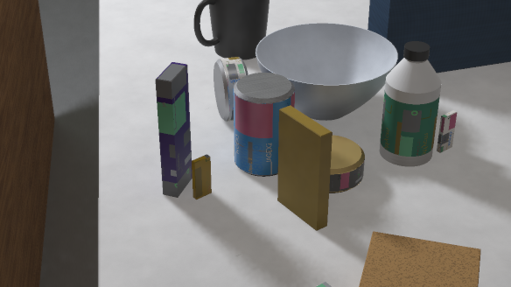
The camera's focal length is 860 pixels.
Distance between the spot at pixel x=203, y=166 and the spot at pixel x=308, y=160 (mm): 136 mm
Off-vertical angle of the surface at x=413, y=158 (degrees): 1°
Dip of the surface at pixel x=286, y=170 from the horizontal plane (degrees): 90°
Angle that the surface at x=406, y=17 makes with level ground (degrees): 90°
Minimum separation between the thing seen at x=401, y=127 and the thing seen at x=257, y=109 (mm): 113 mm
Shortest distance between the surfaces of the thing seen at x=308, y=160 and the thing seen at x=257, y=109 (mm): 43 mm
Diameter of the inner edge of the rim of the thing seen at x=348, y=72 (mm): 188 mm
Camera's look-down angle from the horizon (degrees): 32°
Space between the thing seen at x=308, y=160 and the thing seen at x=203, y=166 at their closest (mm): 80 mm
